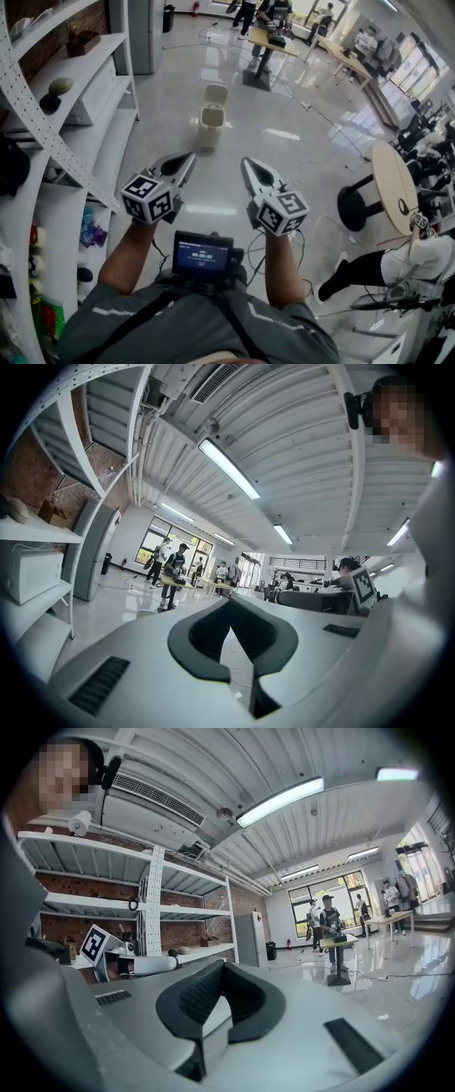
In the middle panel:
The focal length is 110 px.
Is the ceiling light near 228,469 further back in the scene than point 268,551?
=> no
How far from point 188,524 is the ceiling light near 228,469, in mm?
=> 3988 mm
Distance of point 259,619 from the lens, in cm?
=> 6.6 cm
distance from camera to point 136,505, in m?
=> 3.269 m
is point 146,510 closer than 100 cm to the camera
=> no
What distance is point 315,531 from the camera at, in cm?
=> 252.5 cm
